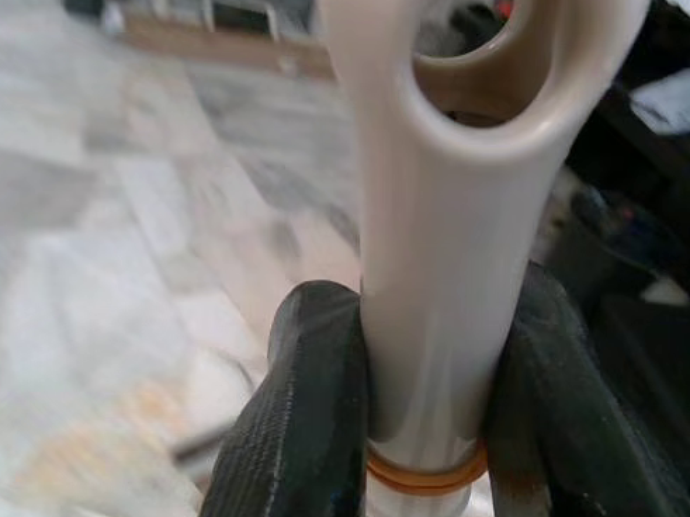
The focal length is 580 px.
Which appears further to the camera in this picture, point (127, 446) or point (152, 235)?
point (152, 235)

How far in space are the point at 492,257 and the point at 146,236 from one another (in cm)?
125.3

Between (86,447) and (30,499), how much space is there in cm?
9.7

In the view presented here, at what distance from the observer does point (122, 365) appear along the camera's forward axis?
996 millimetres

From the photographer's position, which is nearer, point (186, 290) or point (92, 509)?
point (92, 509)

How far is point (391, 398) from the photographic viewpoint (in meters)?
0.081

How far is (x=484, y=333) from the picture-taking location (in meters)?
0.073

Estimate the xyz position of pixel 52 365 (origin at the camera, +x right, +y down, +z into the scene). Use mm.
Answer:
(-478, 177, 965)

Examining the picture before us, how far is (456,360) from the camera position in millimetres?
75

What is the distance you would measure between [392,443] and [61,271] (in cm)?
115.9

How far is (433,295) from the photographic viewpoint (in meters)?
0.069

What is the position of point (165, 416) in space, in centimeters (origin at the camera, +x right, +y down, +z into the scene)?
(-29.3, 25.8, 94.8)

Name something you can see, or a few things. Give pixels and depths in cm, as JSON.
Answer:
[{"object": "cream broom handle", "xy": [437, 294], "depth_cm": 6.8}]

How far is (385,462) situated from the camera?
0.090 metres

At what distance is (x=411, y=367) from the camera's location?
77mm

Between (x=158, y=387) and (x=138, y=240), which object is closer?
(x=158, y=387)

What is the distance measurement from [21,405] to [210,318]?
0.339 m

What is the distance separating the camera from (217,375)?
1029mm
